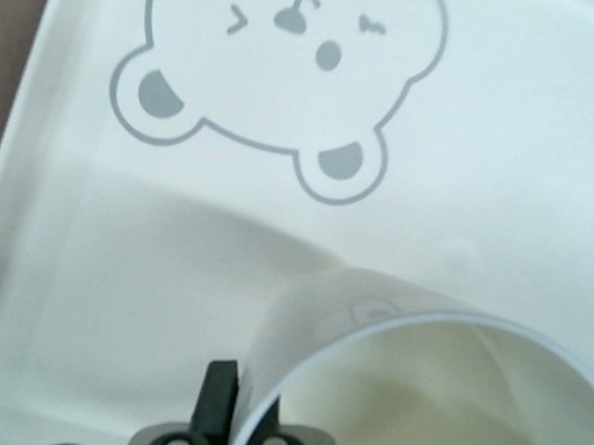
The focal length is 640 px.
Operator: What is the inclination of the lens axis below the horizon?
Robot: 77 deg.
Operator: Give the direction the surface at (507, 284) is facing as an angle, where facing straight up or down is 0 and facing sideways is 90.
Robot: 0 deg.
